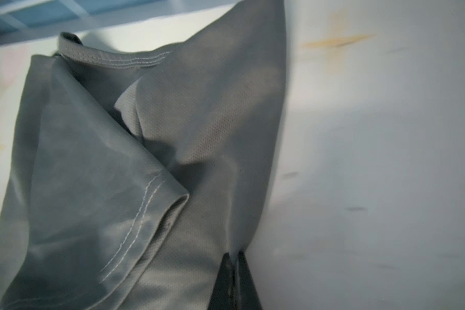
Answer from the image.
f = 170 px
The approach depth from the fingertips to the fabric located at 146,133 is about 4.6cm.
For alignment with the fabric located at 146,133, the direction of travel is left.
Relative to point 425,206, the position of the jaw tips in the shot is lower.
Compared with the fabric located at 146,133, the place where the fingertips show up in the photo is lower.
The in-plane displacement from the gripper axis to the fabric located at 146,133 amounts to 5.3cm to the left and 5.2cm up.
